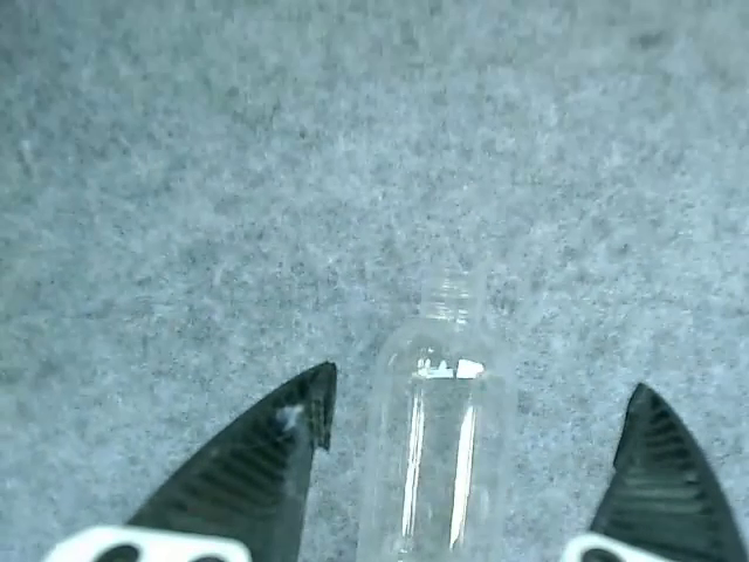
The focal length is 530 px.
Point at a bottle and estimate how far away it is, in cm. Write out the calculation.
Location: (442, 395)
Endpoints: (370, 412), (511, 425)
Span in pixels = sqrt((511 - 370)^2 + (425 - 412)^2) = 142 px
Real span ≈ 4.8 cm
Depth = focal length * real span / span in pixels = 530 * 4.8 / 142 = 17.9 cm
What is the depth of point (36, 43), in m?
0.155
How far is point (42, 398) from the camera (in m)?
0.163
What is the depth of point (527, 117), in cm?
17.0
